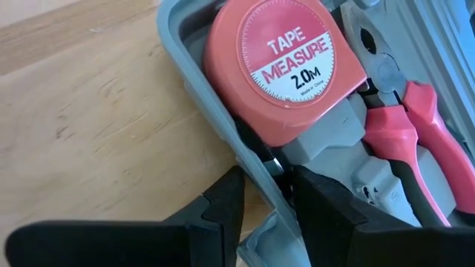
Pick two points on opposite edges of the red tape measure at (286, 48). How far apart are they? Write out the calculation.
True size ≈ 5.3 cm
Edge pixels: (223, 100), (329, 14)
Apparent size = √((329 - 223)² + (100 - 14)²) = 136 px
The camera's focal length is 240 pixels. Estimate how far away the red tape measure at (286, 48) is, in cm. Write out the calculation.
Depth = focal length · true size / apparent size = 240 · 5.3 / 136 = 9.4 cm
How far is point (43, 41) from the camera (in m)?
0.088
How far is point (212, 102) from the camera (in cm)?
8.5
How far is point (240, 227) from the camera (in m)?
0.091
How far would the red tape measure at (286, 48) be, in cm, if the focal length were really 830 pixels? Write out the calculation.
Depth = focal length · true size / apparent size = 830 · 5.3 / 136 = 32.3 cm
